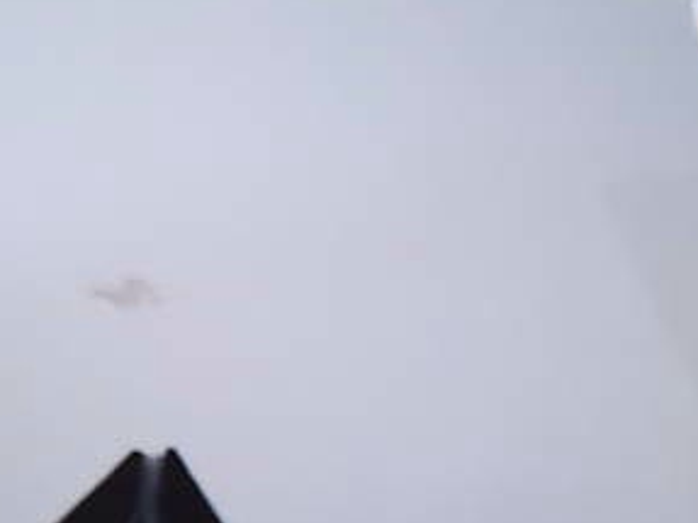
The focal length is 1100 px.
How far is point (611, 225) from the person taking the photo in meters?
0.318

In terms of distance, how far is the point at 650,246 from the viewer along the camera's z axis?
30.9 cm

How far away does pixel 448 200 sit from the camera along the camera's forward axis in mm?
330

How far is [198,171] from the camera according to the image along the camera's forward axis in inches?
13.77

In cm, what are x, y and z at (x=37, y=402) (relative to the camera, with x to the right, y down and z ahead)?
(-7.8, 3.5, 26.8)

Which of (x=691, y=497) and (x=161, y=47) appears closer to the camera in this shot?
(x=691, y=497)

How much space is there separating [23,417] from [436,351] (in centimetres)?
10.4

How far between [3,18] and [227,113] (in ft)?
0.412

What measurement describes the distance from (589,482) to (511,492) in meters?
0.017

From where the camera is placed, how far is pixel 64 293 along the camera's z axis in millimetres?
303

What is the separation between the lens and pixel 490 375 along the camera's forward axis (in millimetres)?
272

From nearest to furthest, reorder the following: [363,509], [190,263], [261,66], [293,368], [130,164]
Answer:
[363,509] < [293,368] < [190,263] < [130,164] < [261,66]

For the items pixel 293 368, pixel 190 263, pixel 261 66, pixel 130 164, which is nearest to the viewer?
pixel 293 368

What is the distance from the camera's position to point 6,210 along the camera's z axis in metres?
0.336

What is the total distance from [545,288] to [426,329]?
0.115ft

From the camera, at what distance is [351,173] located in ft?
1.130

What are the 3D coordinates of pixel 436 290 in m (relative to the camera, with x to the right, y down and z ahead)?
(0.023, 0.008, 0.298)

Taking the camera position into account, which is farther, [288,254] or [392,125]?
[392,125]

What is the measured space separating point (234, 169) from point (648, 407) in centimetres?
15.0

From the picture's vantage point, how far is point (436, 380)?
0.889 ft

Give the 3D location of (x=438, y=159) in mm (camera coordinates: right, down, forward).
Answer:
(27, -31, 349)

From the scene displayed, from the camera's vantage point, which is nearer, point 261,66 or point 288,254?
point 288,254

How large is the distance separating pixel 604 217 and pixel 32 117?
0.635 ft
